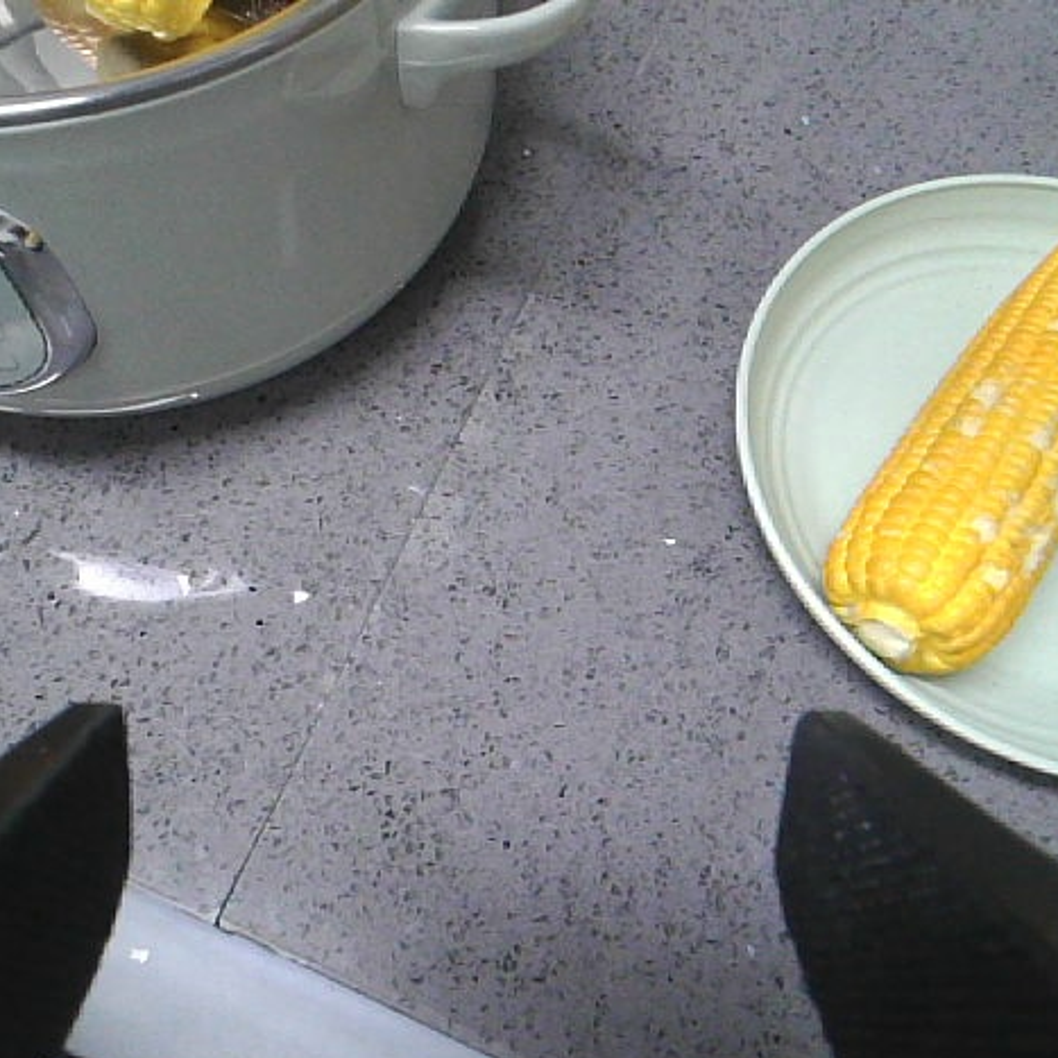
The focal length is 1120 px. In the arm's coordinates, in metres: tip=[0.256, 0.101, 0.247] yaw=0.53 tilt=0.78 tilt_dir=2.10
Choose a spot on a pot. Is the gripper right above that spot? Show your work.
Pot: pixel (10, 209)
Going straight down, the gripper lands at: (454, 911)
Error right in the image ≈ -0.102 m
Error up in the image ≈ 0.135 m
Image right, in the arm's axes = (cos(yaw), sin(yaw)) = (cos(0.53), sin(0.53)) = (0.863, 0.506)
Image up, in the arm's axes = (-sin(yaw), cos(yaw)) = (-0.506, 0.863)
Move = error right * image right + error up * image up = -0.102 * (0.863, 0.506) + 0.135 * (-0.506, 0.863) = (-0.156, 0.065) m
New position = tip + move = (0.256, 0.101) + (-0.156, 0.065) = (0.100, 0.166) m
Distance to move = sqrt((-0.156)^2 + 0.065^2) = 0.169 m
Lined up (within 0.02 m)? 0.169 >= 0.02, so no
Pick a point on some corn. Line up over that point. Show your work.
Corn: pixel (936, 560)
Going straight down, the gripper lands at: (454, 911)
Error right in the image ≈ 0.118 m
Error up in the image ≈ 0.083 m
Image right, in the arm's axes = (cos(yaw), sin(yaw)) = (cos(0.53), sin(0.53)) = (0.863, 0.506)
Image up, in the arm's axes = (-sin(yaw), cos(yaw)) = (-0.506, 0.863)
Move = error right * image right + error up * image up = 0.118 * (0.863, 0.506) + 0.083 * (-0.506, 0.863) = (0.060, 0.131) m
New position = tip + move = (0.256, 0.101) + (0.060, 0.131) = (0.316, 0.232) m
Distance to move = sqrt(0.060^2 + 0.131^2) = 0.144 m
Lined up to begin with (within 0.02 m)? 0.144 >= 0.02, so no
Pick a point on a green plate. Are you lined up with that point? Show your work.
Green plate: pixel (871, 311)
Going straight down, the gripper lands at: (454, 911)
Error right in the image ≈ 0.129 m
Error up in the image ≈ 0.184 m
Image right, in the arm's axes = (cos(yaw), sin(yaw)) = (cos(0.53), sin(0.53)) = (0.863, 0.506)
Image up, in the arm's axes = (-sin(yaw), cos(yaw)) = (-0.506, 0.863)
Move = error right * image right + error up * image up = 0.129 * (0.863, 0.506) + 0.184 * (-0.506, 0.863) = (0.018, 0.224) m
New position = tip + move = (0.256, 0.101) + (0.018, 0.224) = (0.274, 0.325) m
Distance to move = sqrt(0.018^2 + 0.224^2) = 0.225 m
Lined up (within 0.02 m)? 0.225 >= 0.02, so no
